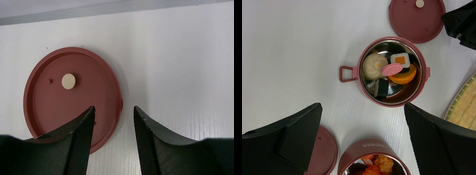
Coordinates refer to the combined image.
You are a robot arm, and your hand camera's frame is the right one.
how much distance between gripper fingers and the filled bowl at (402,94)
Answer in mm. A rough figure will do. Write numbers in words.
two hundred three millimetres
